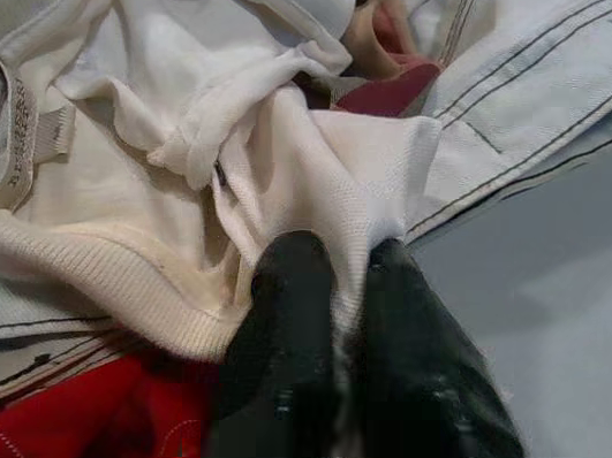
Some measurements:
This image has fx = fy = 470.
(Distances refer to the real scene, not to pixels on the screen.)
What's the distance between the point at 365,159 and the point at 471,359?
4.7 cm.
Say whether the point at 453,2 sits closer to the lens than the point at 206,157 does. Answer yes or no.
No.
Distance, the point at 453,2 to the point at 342,364?
16.4 cm.
Let me know the depth of the point at 471,359.
6.5 cm.
